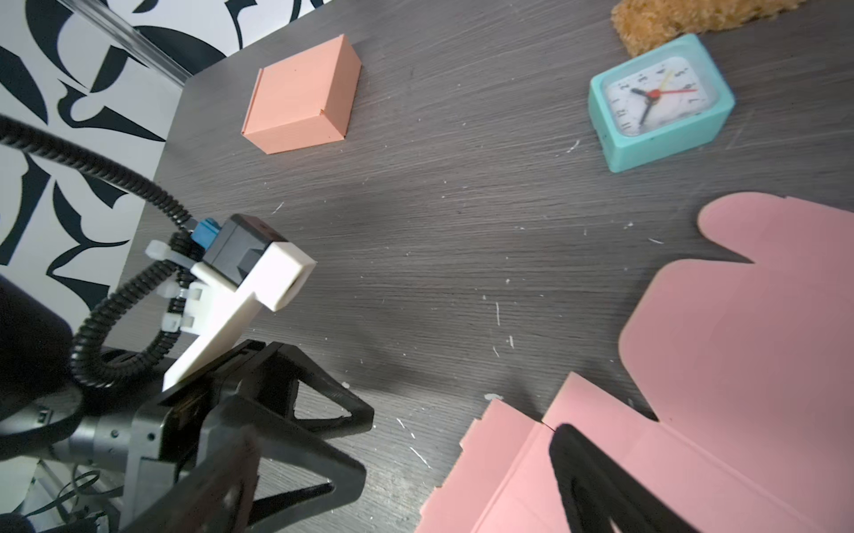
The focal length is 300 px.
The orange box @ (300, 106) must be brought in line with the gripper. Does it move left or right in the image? right
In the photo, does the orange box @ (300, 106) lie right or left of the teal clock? left
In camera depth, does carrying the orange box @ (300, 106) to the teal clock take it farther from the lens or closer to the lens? closer
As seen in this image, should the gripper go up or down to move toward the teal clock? up
